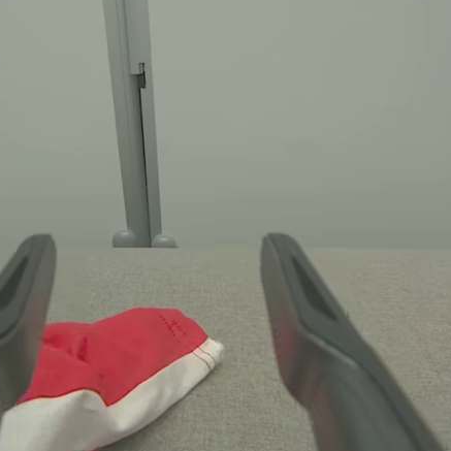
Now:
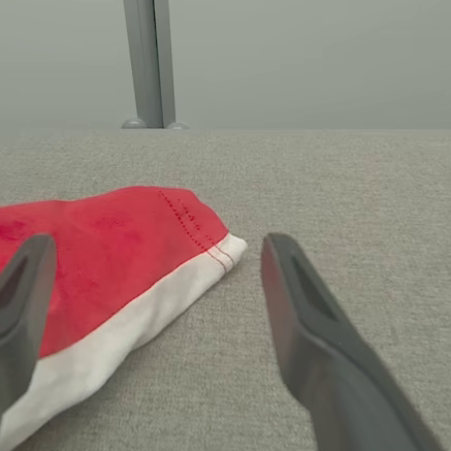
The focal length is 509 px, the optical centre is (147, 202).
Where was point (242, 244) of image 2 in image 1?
[219, 346]
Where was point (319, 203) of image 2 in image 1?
hidden
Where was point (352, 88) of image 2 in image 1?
[315, 206]
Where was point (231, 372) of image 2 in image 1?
out of view
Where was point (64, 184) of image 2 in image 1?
[77, 301]
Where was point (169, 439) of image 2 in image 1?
out of view
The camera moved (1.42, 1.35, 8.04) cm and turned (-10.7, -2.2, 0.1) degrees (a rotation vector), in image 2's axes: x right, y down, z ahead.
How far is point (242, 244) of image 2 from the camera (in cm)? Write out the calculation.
Match in image 1: (219, 346)
Lens distortion: small
Corrected for the turn = (219, 346) rotated by (10.7, 2.2, -0.1) degrees = (236, 248)
Shift in x = 236 - 242 = -6 px, too small to triangulate
Estimated depth: about 23.9 cm
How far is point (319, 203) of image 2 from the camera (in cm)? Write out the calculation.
Match in image 1: hidden, so can't triangulate
Estimated depth: about 27.9 cm
